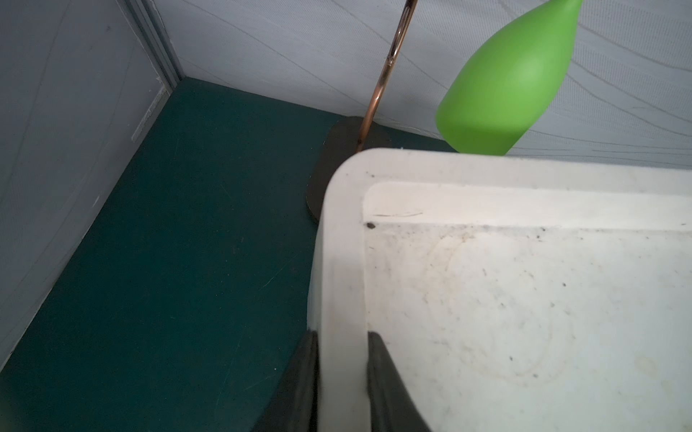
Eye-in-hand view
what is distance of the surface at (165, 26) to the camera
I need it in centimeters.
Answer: I'd say 39.6cm.
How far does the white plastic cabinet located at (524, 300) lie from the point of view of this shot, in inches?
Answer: Approximately 4.5in.
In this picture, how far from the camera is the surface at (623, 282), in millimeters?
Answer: I'd estimate 124mm.
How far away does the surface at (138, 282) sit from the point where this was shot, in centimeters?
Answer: Depth: 31.0cm.
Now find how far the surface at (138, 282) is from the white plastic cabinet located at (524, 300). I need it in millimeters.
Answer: Straight line: 401mm.
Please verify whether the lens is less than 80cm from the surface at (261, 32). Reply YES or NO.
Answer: YES
